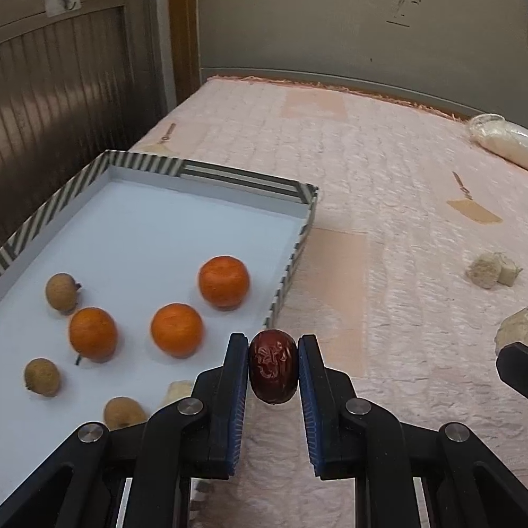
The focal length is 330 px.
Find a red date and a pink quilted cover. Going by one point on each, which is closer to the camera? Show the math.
Red date: pixel (273, 353), depth ≈ 11.1 cm
Pink quilted cover: pixel (385, 296), depth ≈ 23.2 cm
Depths: 11.1 < 23.2
Closer to the camera: red date
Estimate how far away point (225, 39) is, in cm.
63.3
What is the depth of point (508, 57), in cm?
49.3
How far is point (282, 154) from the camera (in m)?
0.361
